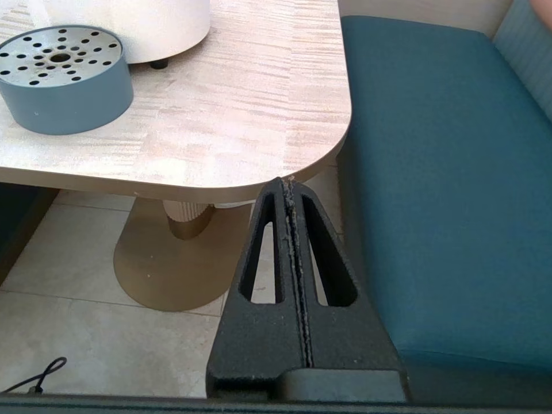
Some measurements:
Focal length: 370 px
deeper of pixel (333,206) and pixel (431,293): pixel (333,206)
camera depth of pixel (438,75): 108.6 centimeters
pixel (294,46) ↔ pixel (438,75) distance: 75.8 centimeters
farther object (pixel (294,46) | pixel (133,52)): pixel (294,46)
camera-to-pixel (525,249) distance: 70.4 centimeters
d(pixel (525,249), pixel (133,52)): 72.7 centimeters
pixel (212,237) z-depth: 116.3 centimeters
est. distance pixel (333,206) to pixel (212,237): 42.0 centimeters
